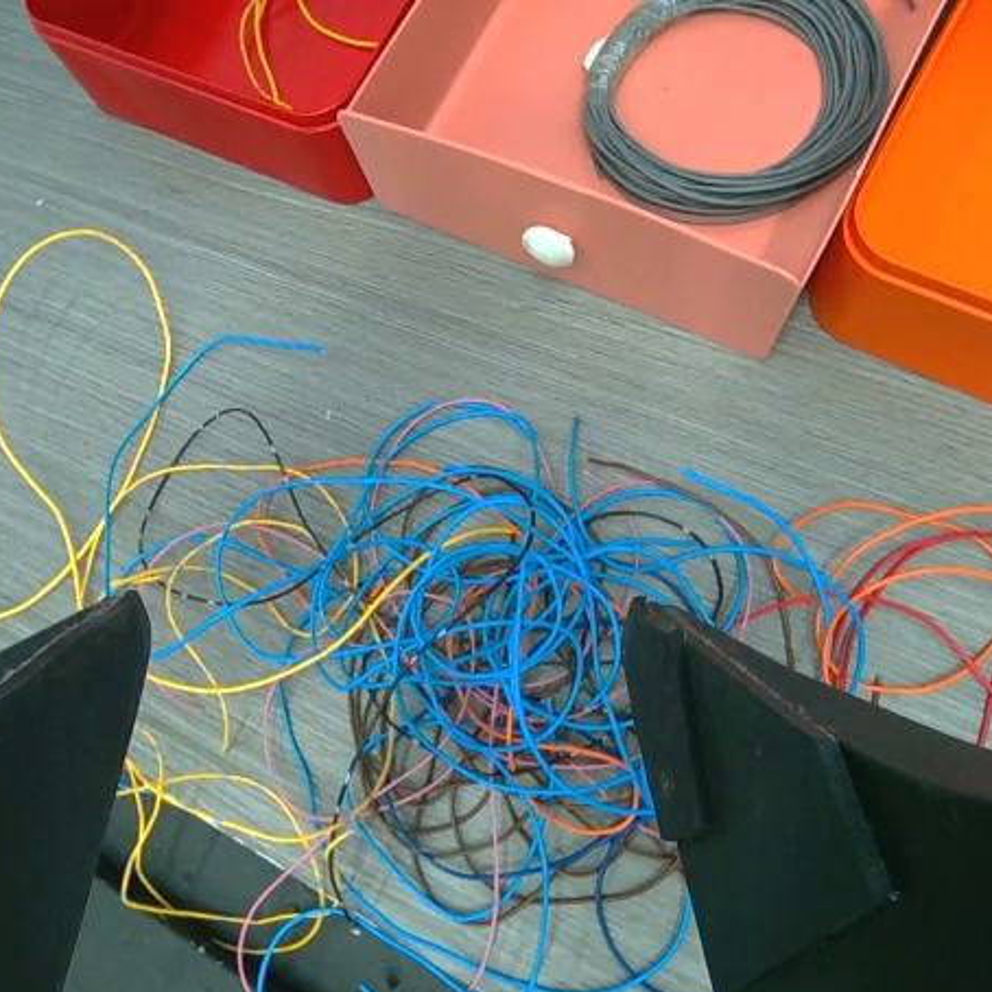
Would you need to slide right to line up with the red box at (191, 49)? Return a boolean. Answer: False
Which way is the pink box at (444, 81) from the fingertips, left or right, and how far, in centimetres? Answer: 2.1 cm to the right
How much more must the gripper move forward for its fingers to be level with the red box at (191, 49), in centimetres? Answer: Around 38.1 cm
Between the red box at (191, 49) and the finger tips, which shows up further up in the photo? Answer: The red box at (191, 49)
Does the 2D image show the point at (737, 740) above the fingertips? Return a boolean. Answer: False
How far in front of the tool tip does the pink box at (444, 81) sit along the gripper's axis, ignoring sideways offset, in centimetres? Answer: Around 31.7 cm
